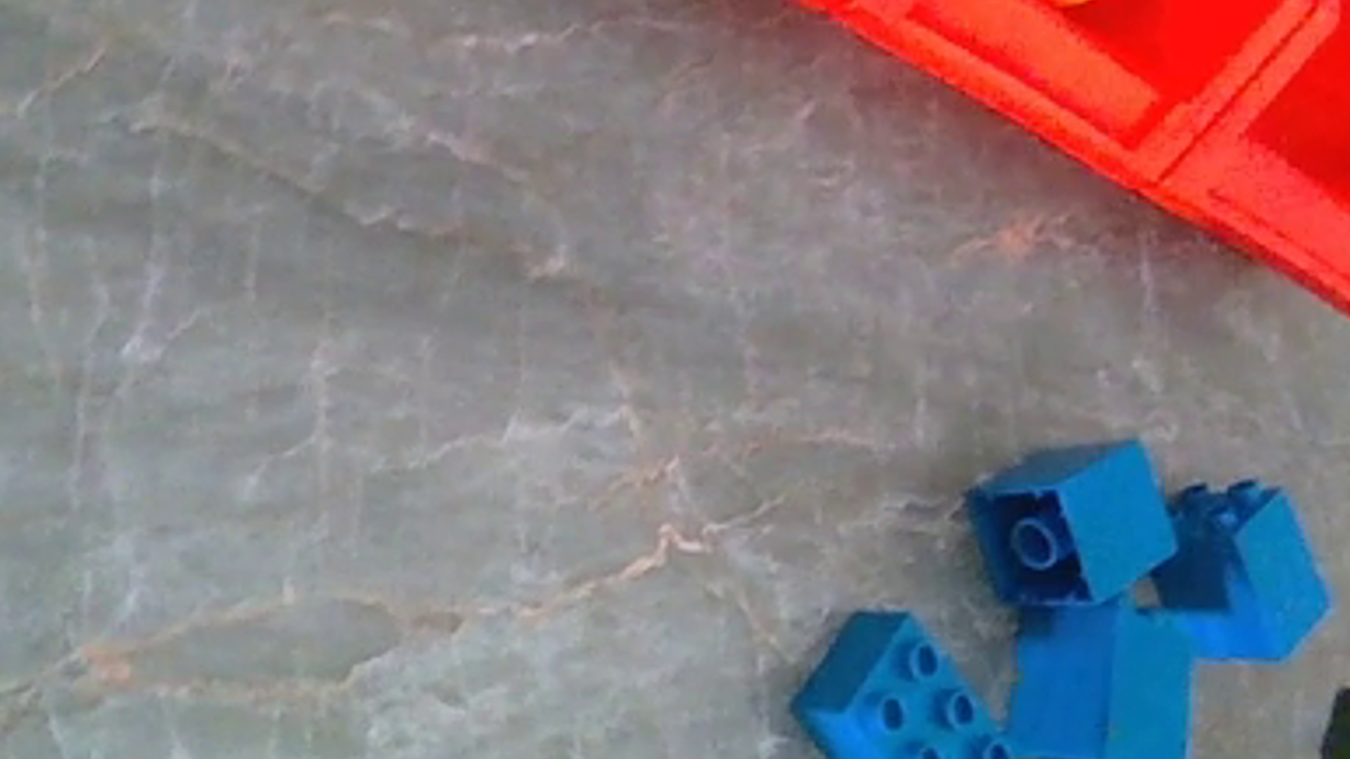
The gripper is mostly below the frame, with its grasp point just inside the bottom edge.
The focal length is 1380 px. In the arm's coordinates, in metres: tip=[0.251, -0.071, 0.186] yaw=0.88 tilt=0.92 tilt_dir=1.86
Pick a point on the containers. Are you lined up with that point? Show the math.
Containers: at (1159, 124)
Spot straight below the gripper: (29, 683)
Offset right in the image ≈ 0.269 m
Offset up in the image ≈ 0.141 m
Image right, in the arm's axes = (cos(yaw), sin(yaw)) = (cos(0.88), sin(0.88)) = (0.637, 0.771)
Image up, in the arm's axes = (-sin(yaw), cos(yaw)) = (-0.771, 0.637)
Move = offset right * image right + offset up * image up = 0.269 * (0.637, 0.771) + 0.141 * (-0.771, 0.637) = (0.063, 0.297) m
New position = tip + move = (0.251, -0.071) + (0.063, 0.297) = (0.314, 0.226) m
Distance to move = sqrt(0.063^2 + 0.297^2) = 0.304 m
Lined up (within 0.02 m)? 0.304 >= 0.02, so no
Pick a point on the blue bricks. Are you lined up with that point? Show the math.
Blue bricks: at (1089, 627)
Spot straight below the gripper: (29, 683)
Offset right in the image ≈ 0.248 m
Offset up in the image ≈ 0.008 m
Image right, in the arm's axes = (cos(yaw), sin(yaw)) = (cos(0.88), sin(0.88)) = (0.637, 0.771)
Image up, in the arm's axes = (-sin(yaw), cos(yaw)) = (-0.771, 0.637)
Move = offset right * image right + offset up * image up = 0.248 * (0.637, 0.771) + 0.008 * (-0.771, 0.637) = (0.152, 0.196) m
New position = tip + move = (0.251, -0.071) + (0.152, 0.196) = (0.403, 0.125) m
Distance to move = sqrt(0.152^2 + 0.196^2) = 0.248 m
Lined up (within 0.02 m)? 0.248 >= 0.02, so no
